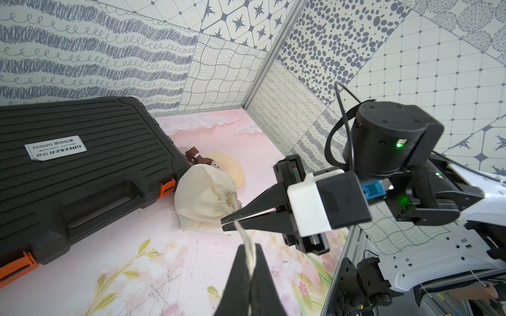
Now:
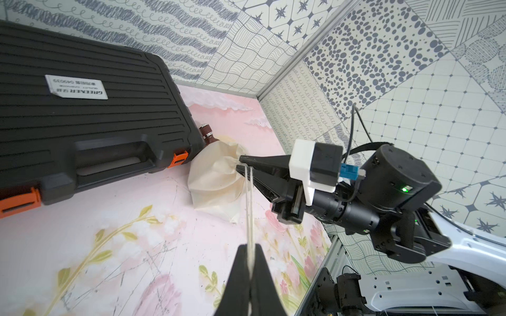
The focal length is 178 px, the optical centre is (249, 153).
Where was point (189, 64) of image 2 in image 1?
[165, 95]
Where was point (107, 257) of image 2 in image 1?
[111, 300]
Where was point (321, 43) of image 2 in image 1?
[288, 38]
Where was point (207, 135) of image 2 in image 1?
[195, 157]
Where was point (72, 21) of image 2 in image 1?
[45, 90]
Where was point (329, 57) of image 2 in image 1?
[299, 49]
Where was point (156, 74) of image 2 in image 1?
[132, 114]
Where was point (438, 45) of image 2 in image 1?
[399, 6]
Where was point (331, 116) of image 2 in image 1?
[316, 104]
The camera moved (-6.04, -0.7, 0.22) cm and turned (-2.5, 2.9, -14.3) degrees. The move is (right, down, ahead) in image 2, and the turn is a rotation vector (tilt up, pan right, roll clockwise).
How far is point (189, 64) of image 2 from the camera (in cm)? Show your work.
In image 1: (165, 95)
Lens distortion: small, but non-square pixels can throw off triangulation
Depth: about 57.3 cm
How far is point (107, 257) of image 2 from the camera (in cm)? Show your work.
In image 1: (111, 300)
Lens distortion: small, but non-square pixels can throw off triangulation
Depth: about 28.5 cm
